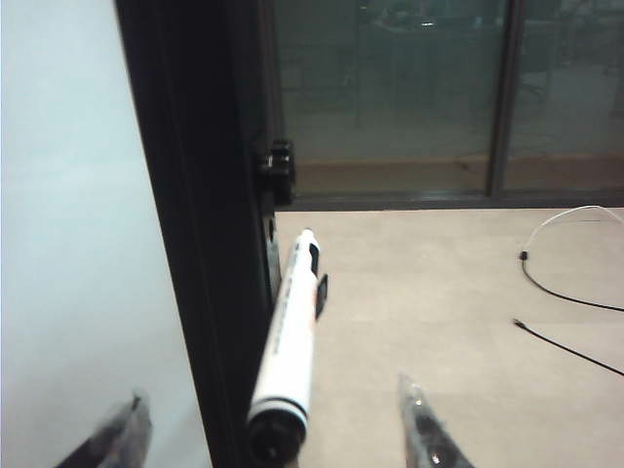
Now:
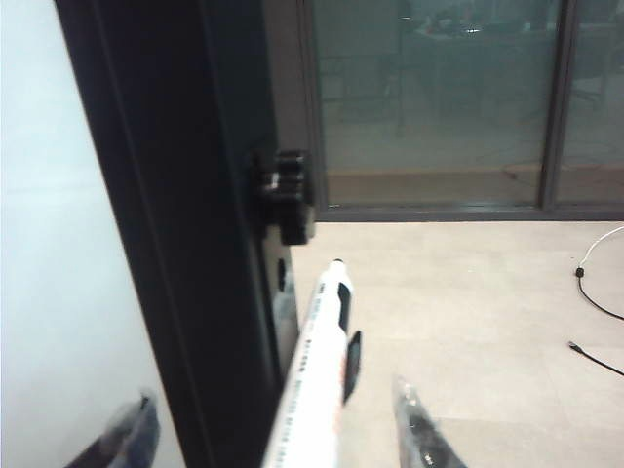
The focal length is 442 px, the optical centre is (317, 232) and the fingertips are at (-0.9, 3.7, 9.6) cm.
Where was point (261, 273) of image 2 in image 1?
[260, 226]
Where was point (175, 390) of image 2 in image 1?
[193, 329]
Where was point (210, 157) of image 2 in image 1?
[230, 144]
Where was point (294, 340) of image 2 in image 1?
[279, 282]
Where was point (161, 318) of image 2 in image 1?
[187, 264]
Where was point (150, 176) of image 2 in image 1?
[189, 157]
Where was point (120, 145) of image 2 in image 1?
[165, 135]
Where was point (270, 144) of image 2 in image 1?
[264, 136]
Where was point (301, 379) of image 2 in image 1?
[287, 301]
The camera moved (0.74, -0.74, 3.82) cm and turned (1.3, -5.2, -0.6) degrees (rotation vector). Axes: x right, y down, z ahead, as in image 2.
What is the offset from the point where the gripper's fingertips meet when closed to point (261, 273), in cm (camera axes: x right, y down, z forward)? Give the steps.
Match in image 1: (260, 226)
Lens distortion: small
With the camera's turn undone = (260, 226) rotated by (-1.3, 5.2, 0.6) degrees = (300, 236)
Disparity in x = 300 - 261 = 39 px
Pixels from centre = 300 - 317 = -17 px
Depth = (focal length * move right - pixels from centre * move ahead) / disparity = (442 * 0.74 - (-17) * 3.82) / 39 = (327.08 - (-64.94)) / 39 = 392.02 / 39 = 10.1 cm
Right of the camera = (x - centre x) * depth / focal length = (261 - 317) * 10.1 / 442 = -1.3 cm
Down from the camera = (y - centre y) * depth / focal length = (273 - 232) * 10.1 / 442 = 0.9 cm
Offset = (right, down, depth) - fingertips = (-1.3, 0.9, 10.1) - (-0.9, 3.7, 9.6) = (-0.4, -2.8, 0.5) cm
Between the fingers? no
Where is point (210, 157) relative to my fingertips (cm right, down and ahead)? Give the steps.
Match in image 1: (230, 144)
Lens distortion: small
With the camera's turn undone = (230, 144) rotated by (-1.3, 5.2, 0.6) degrees = (272, 155)
Disparity in x = 272 - 210 = 62 px
Pixels from centre = 272 - 317 = -45 px
Depth = (focal length * move right - pixels from centre * move ahead) / disparity = (442 * 0.74 - (-45) * 3.82) / 62 = (327.08 - (-171.9)) / 62 = 498.98 / 62 = 8.0 cm
Right of the camera = (x - centre x) * depth / focal length = (210 - 317) * 8.0 / 442 = -1.9 cm
Down from the camera = (y - centre y) * depth / focal length = (157 - 232) * 8.0 / 442 = -1.4 cm
Offset = (right, down, depth) - fingertips = (-1.9, -1.4, 8.0) - (-0.9, 3.7, 9.6) = (-1.0, -5.1, -1.6) cm
Between the fingers? no
